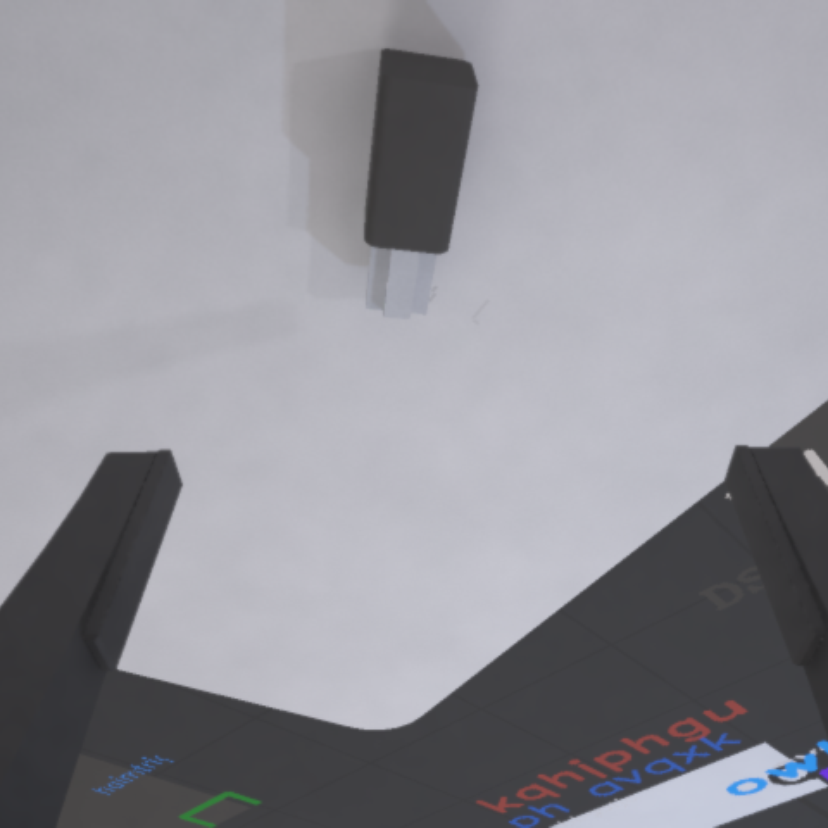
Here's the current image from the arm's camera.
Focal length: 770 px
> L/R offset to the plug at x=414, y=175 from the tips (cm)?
Left 0.6 centimeters.
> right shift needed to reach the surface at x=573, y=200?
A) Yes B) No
A) Yes
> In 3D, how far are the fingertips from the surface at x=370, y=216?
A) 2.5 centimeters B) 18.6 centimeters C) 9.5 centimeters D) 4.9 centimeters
D) 4.9 centimeters
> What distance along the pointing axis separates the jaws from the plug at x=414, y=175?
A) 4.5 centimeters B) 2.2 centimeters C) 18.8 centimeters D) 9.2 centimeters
A) 4.5 centimeters
